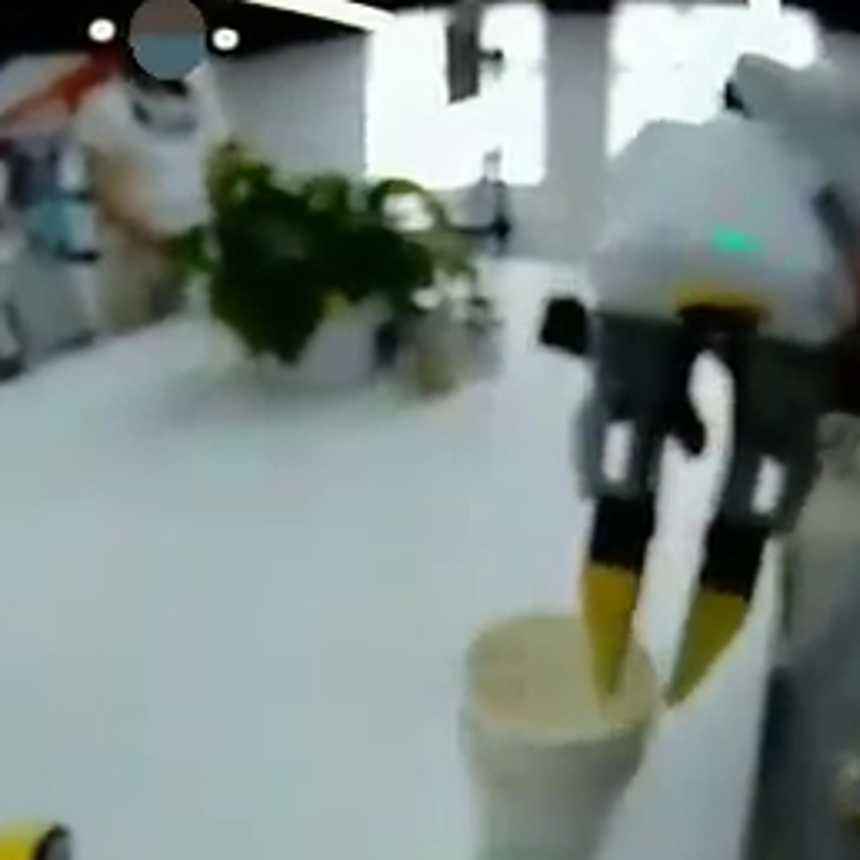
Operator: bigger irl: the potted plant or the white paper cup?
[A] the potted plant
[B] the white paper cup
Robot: A
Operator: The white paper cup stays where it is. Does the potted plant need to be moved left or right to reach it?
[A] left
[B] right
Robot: B
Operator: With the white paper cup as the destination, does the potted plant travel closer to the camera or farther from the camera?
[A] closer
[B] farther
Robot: A
